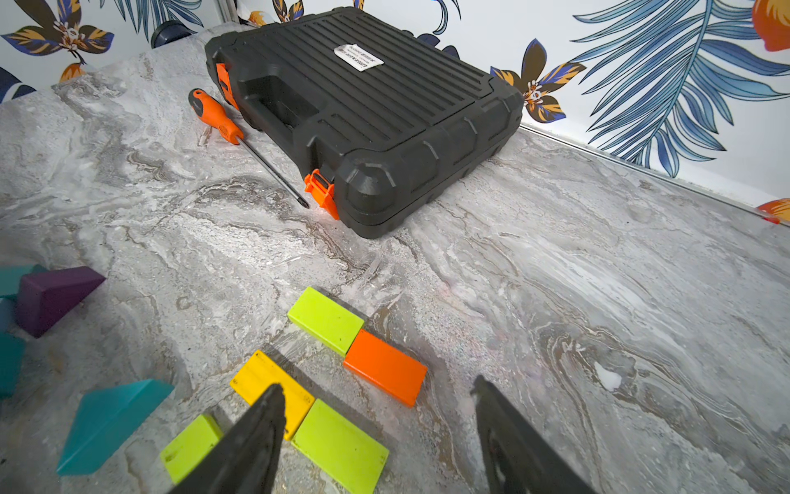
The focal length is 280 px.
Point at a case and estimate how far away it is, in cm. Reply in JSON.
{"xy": [363, 112], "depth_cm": 30.6}
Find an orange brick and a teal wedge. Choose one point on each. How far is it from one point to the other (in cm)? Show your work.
Orange brick: pixel (384, 371), depth ≈ 21.3 cm
Teal wedge: pixel (110, 423), depth ≈ 17.7 cm
Offset across the image ≈ 17.6 cm
Depth offset = 21.3 − 17.7 = 3.6 cm
Distance = √(offset across the image² + depth offset²) = √(17.6² + 3.6²) = 18.0 cm
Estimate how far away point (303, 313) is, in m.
0.235
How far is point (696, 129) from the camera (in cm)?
37.4
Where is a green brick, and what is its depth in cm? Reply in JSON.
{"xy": [340, 444], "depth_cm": 18.6}
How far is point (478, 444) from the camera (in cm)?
20.2
